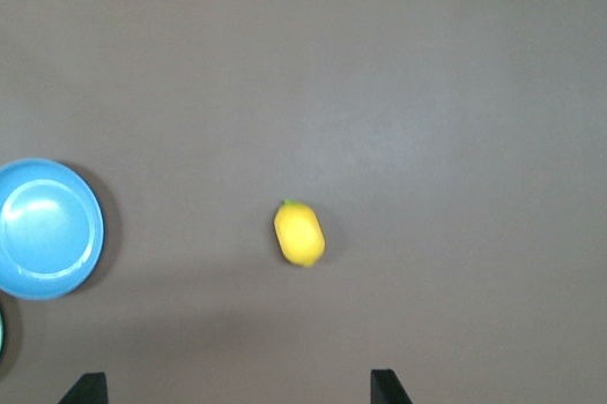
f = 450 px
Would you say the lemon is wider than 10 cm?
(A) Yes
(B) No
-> (B)
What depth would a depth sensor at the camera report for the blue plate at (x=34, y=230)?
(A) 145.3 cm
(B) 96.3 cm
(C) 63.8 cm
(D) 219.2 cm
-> (C)
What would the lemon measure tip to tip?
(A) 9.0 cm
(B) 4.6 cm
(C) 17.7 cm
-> (A)
